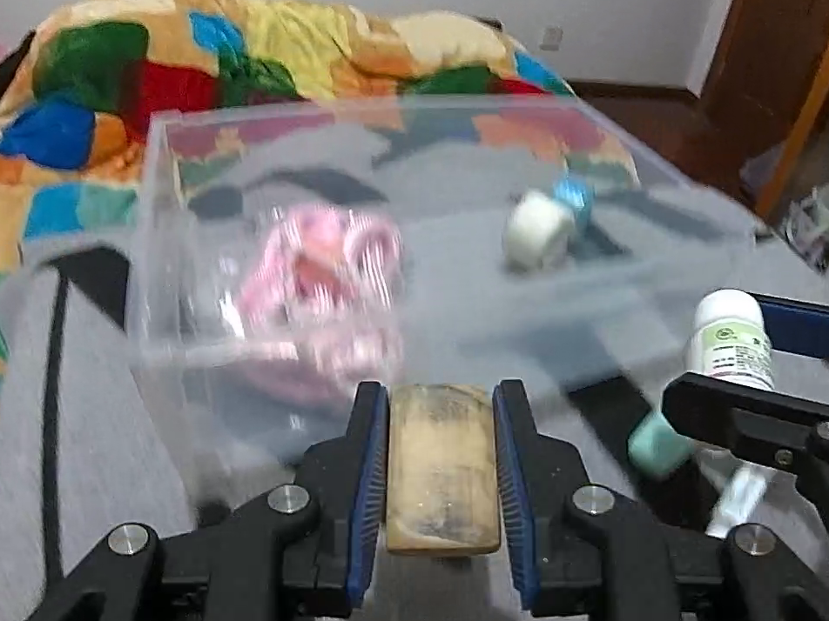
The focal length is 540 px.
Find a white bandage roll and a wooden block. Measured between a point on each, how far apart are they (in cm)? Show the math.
White bandage roll: pixel (542, 225), depth ~ 27.1 cm
Wooden block: pixel (441, 489), depth ~ 10.1 cm
Offset in the image plane ~ 8.3 cm
Depth offset = 27.1 - 10.1 = 17.0 cm
Total distance = sqrt(offset in the image plane**2 + depth offset**2) = sqrt(8.3**2 + 17.0**2) = 18.9 cm
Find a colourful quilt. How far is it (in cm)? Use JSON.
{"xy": [58, 158], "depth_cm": 47.0}
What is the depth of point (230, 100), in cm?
65.5
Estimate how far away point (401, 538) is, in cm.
9.5
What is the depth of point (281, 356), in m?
0.146
